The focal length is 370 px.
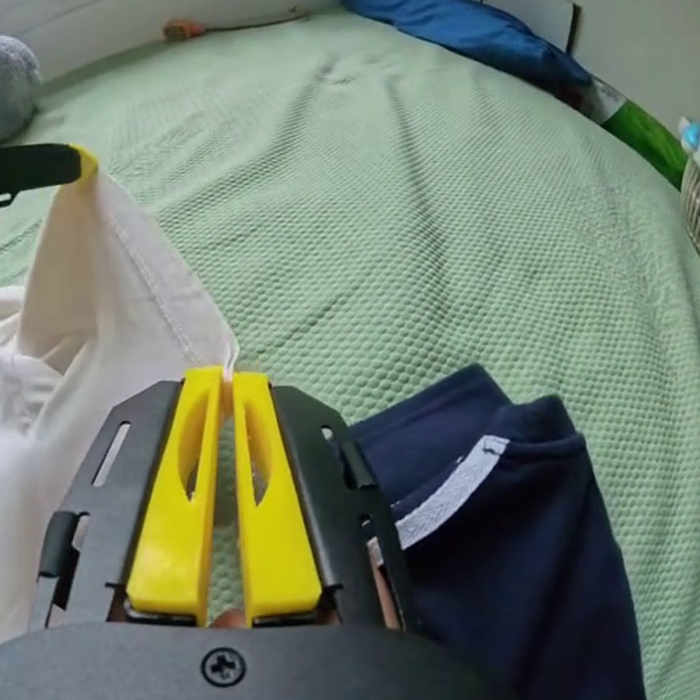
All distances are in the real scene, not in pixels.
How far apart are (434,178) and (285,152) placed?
16.7cm

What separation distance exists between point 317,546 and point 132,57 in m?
1.21

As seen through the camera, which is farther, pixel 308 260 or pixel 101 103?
pixel 101 103

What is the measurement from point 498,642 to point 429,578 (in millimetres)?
49

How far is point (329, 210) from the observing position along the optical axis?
1.093ft

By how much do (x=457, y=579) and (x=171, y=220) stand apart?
0.36m

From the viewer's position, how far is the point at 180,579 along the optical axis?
0.172ft

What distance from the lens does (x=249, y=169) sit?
37.2 cm

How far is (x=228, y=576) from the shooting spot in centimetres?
16.8

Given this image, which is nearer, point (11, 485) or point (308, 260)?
point (11, 485)

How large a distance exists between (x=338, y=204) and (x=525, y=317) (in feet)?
0.62

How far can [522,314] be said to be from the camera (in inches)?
11.56

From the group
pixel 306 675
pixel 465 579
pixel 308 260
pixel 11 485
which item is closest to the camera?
pixel 306 675

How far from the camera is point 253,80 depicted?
21.10 inches

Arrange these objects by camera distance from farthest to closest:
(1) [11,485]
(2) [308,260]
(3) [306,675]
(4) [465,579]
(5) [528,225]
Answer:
(5) [528,225], (2) [308,260], (1) [11,485], (4) [465,579], (3) [306,675]

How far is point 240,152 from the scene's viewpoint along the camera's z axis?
0.40 m

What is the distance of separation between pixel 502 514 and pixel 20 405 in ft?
1.04

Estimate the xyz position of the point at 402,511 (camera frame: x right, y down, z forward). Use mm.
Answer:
(25, 66, 150)

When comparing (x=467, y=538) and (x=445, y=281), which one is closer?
(x=467, y=538)

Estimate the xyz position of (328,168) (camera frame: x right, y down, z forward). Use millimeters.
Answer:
(-15, -193, 377)

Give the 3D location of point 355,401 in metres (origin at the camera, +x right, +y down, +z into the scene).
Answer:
(0.004, 0.031, 0.231)

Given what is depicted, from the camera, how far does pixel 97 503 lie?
0.194 ft

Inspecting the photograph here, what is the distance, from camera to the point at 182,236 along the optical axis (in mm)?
308
